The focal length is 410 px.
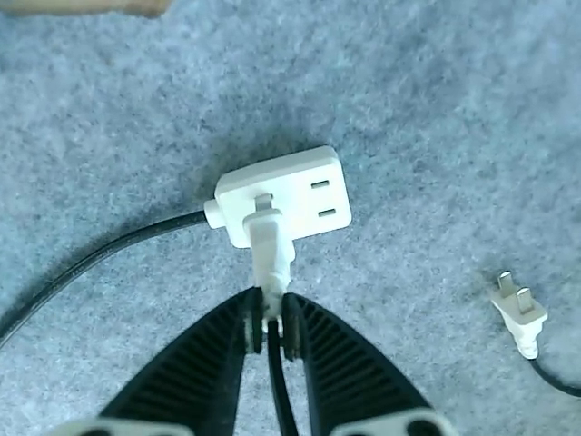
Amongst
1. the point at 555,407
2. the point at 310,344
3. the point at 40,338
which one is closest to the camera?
the point at 310,344

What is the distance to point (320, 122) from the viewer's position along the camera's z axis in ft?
0.510

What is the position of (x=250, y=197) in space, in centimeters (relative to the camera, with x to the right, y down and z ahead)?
(-1.8, -0.8, 14.8)

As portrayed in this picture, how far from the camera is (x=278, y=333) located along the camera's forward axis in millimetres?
119

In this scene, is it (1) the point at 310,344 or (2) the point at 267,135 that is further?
(2) the point at 267,135

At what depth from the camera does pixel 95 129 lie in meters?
0.150

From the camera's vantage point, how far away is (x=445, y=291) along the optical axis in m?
0.197

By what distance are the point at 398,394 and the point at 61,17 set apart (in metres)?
0.149

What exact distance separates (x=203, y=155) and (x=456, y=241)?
11.6cm

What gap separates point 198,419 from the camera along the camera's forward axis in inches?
3.16

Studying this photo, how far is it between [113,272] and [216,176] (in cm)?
6.4

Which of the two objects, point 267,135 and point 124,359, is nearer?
point 267,135

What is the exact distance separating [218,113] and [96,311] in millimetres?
106

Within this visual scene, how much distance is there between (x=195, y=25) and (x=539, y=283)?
0.191m

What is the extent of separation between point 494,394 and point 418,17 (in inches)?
8.10

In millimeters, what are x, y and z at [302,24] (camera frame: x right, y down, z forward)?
(1, -66, 140)

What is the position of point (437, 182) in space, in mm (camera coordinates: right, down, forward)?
(57, -15, 171)

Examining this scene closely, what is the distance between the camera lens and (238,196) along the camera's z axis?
0.147 metres

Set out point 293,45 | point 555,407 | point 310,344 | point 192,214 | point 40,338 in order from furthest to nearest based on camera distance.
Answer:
point 555,407 → point 40,338 → point 192,214 → point 293,45 → point 310,344

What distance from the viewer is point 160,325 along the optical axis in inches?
7.54

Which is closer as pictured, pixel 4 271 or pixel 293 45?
pixel 293 45

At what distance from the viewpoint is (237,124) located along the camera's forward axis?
15.3cm

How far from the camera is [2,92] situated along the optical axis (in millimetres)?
141
